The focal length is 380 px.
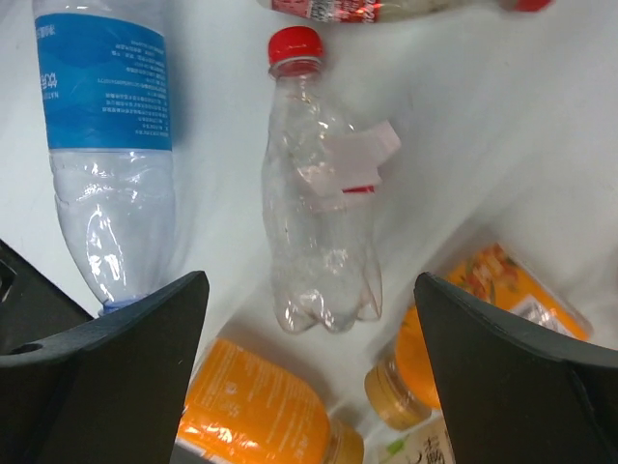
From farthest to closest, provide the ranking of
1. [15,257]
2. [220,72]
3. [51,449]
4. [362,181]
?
[15,257] → [220,72] → [362,181] → [51,449]

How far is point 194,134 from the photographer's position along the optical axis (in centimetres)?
24.2

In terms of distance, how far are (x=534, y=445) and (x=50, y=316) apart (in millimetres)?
319

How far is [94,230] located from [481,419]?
0.208 m

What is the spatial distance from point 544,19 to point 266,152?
0.558 ft

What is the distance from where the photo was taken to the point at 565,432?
2.48 inches

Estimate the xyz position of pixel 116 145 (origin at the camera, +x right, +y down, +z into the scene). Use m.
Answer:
(-0.102, -0.046, 0.193)

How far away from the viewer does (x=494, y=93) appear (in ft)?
0.690

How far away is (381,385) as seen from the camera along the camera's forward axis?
0.217 m

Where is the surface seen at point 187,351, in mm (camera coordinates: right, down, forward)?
(-42, 39, 125)

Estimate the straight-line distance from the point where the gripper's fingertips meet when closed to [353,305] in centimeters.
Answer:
4.6

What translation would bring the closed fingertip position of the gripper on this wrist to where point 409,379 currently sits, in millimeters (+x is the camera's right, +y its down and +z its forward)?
(53, 61, 54)

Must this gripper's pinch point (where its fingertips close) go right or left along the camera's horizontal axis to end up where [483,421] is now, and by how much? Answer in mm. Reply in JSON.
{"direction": "right", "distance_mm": 42}

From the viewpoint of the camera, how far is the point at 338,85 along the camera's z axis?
223mm

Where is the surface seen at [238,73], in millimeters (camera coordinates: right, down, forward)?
(-46, -99, 231)

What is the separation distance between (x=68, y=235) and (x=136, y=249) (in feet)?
0.135

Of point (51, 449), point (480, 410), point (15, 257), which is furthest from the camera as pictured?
point (15, 257)

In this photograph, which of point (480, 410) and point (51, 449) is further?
point (480, 410)

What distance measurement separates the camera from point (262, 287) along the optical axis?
253 millimetres

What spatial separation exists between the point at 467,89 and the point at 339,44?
78 mm

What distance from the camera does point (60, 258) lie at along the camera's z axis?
0.275m

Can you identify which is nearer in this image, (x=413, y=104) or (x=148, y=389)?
(x=148, y=389)

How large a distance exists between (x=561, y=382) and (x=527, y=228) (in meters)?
0.182

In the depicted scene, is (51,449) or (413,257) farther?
(413,257)

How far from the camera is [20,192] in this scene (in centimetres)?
27.1

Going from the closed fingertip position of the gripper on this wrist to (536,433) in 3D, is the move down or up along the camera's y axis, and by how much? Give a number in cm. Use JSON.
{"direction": "down", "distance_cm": 2.0}

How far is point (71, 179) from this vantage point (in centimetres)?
20.0
